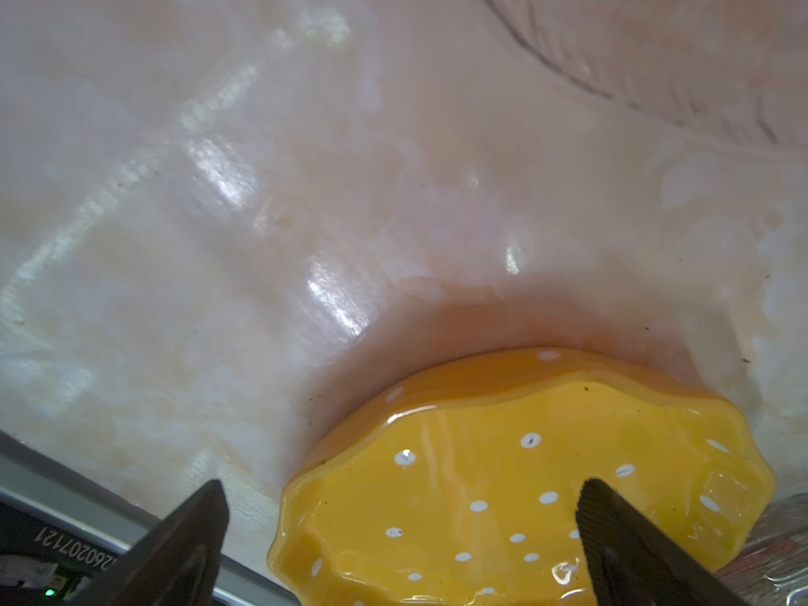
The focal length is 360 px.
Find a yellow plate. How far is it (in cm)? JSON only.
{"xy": [521, 478], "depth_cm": 14.9}
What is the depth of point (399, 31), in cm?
7.9
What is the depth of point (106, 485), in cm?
15.6
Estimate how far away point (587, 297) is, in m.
0.12
